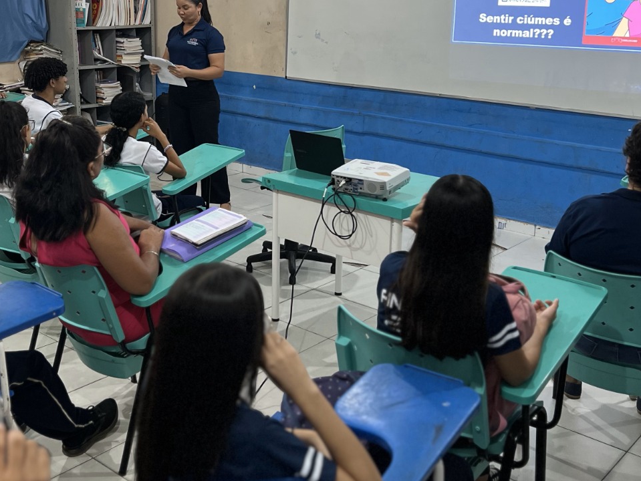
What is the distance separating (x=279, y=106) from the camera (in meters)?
6.03

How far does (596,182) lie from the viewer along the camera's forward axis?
15.3ft

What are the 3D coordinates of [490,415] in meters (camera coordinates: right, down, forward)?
(0.41, 0.42, 1.88)

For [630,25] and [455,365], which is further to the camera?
[630,25]

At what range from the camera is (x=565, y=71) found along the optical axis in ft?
15.2

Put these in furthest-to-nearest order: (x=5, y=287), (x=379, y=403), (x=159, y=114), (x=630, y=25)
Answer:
(x=159, y=114) > (x=630, y=25) > (x=5, y=287) > (x=379, y=403)

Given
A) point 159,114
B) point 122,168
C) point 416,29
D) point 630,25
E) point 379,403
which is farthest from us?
point 159,114

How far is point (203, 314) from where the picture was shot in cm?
114

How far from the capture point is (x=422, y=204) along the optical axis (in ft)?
5.78

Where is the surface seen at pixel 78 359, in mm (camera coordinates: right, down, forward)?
(-1068, 525, 3223)

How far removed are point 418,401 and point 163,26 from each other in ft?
19.6

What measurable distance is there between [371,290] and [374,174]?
1.09 meters

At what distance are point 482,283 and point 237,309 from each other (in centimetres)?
75

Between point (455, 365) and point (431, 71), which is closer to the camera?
point (455, 365)

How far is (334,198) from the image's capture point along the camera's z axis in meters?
3.20

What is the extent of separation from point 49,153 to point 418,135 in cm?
349

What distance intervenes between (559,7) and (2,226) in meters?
3.48

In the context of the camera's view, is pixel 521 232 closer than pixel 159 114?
Yes

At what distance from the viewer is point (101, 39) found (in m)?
6.49

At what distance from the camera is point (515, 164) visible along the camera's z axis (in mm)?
4942

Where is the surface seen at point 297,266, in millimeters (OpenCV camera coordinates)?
(-135, 144, 4272)

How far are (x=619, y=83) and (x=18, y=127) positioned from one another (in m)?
3.39

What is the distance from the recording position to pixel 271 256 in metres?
4.30
